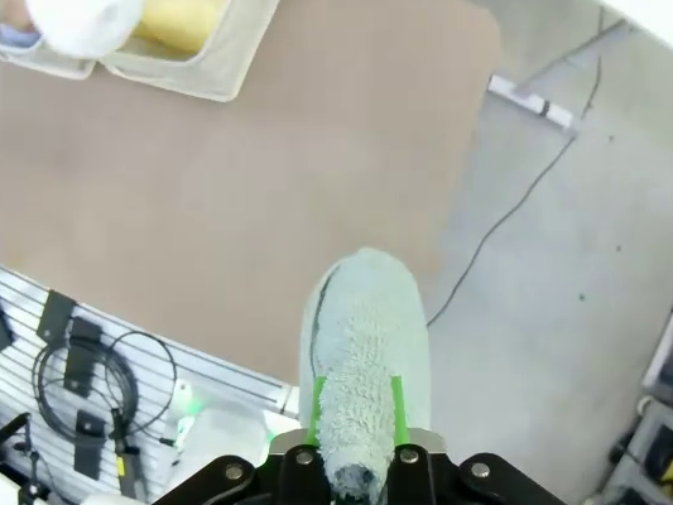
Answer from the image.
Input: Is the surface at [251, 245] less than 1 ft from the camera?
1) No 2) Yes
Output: 1) No
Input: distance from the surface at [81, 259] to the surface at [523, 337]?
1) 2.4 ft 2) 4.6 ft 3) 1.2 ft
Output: 2) 4.6 ft
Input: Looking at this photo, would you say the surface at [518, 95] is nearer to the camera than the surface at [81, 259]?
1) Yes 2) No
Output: 2) No
